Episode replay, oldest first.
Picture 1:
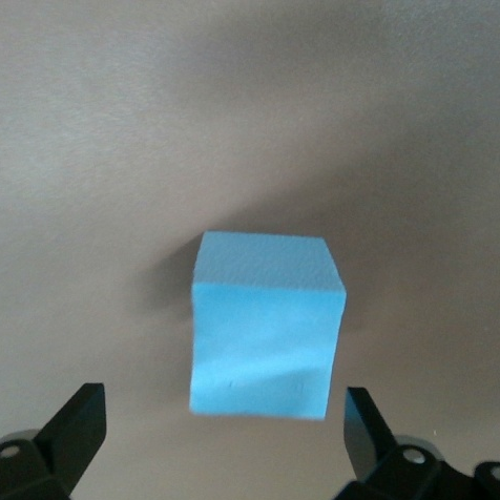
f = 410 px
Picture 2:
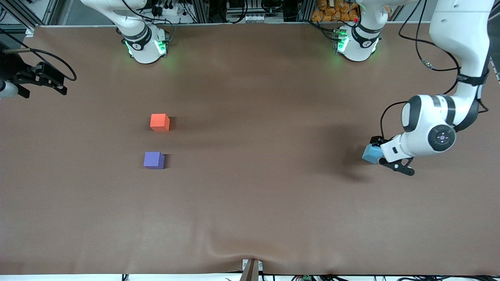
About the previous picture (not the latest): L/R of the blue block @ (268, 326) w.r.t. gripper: Right
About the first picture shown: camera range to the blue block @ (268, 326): 14.7 cm
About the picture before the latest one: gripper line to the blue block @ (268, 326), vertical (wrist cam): Up 3.8 cm
